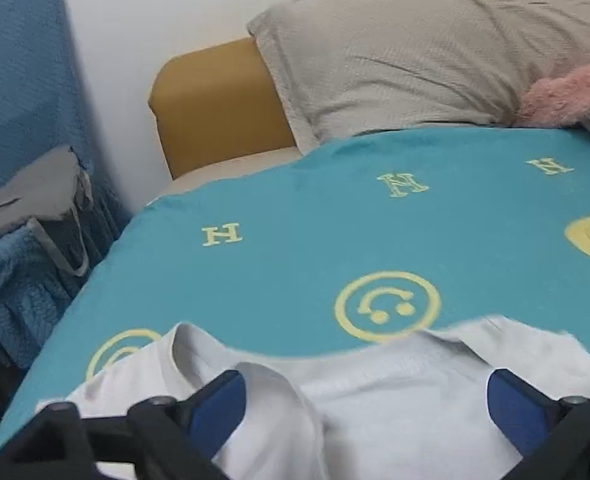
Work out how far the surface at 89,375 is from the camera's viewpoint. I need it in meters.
0.328
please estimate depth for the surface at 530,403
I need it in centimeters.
9.5
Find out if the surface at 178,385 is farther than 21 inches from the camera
nope
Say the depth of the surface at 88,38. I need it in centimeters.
86.3
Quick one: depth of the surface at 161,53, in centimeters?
86.5
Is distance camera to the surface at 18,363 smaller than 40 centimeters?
nope
